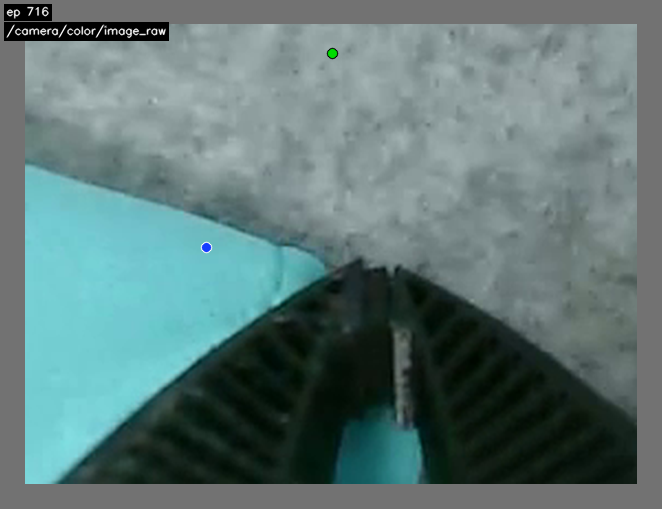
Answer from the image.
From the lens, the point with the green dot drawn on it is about 4.6 in away.
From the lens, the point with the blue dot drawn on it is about 4.8 in away.
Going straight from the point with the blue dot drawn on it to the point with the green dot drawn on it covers 1.1 in.
